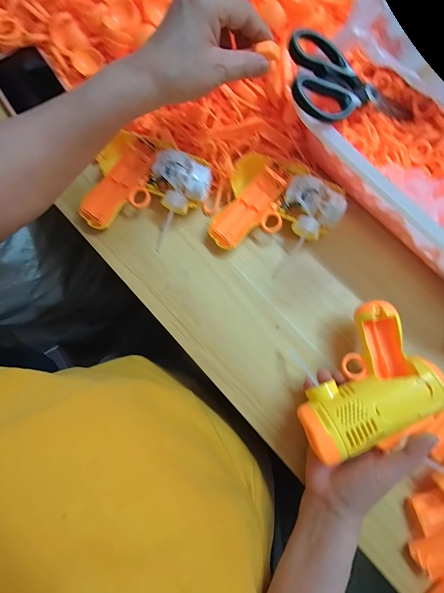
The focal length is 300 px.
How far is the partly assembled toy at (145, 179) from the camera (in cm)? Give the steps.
Endpoints: (84, 196), (207, 196)
Actual size ~ 14.9 cm
Size in pixels = 207 - 84 = 123 px
Depth = focal length * actual size / size in pixels = 300 * 14.9 / 123 = 36.3 cm
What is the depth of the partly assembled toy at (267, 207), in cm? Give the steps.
Endpoints: (212, 217), (343, 216)
Actual size ~ 15.7 cm
Size in pixels = sqrt((343 - 212)**2 + (217 - 216)**2) = 131 px
Depth = focal length * actual size / size in pixels = 300 * 15.7 / 131 = 36.0 cm
